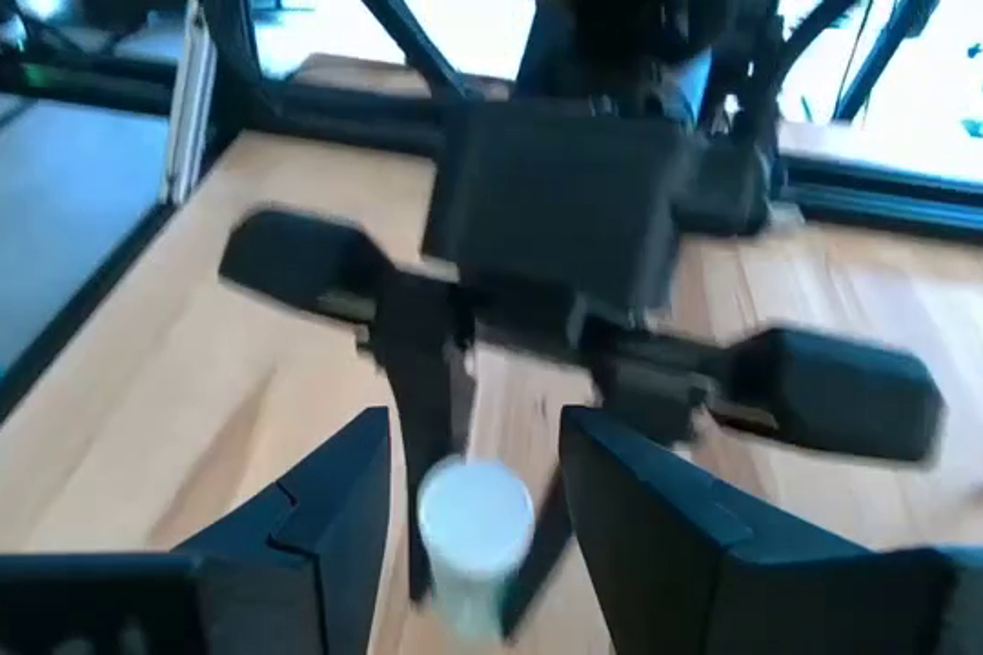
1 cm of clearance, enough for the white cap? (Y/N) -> N
